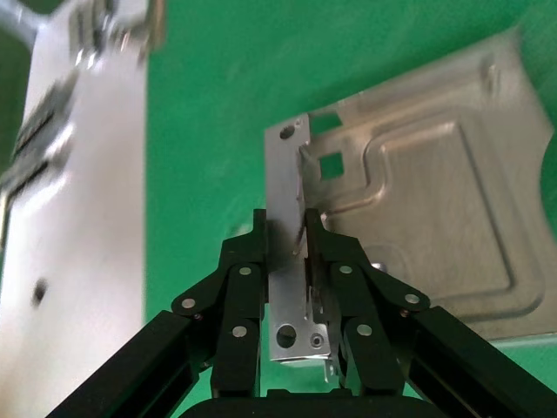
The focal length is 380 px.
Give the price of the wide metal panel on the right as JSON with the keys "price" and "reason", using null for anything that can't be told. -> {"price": null, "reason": "The photo doesn't show what the panel costs."}
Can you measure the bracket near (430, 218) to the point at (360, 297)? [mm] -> 81 mm
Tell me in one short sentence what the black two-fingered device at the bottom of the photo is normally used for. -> It is a gripper, used for grasping and holding objects.
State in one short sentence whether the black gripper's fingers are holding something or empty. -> The fingers are closed around a narrow metal strip.
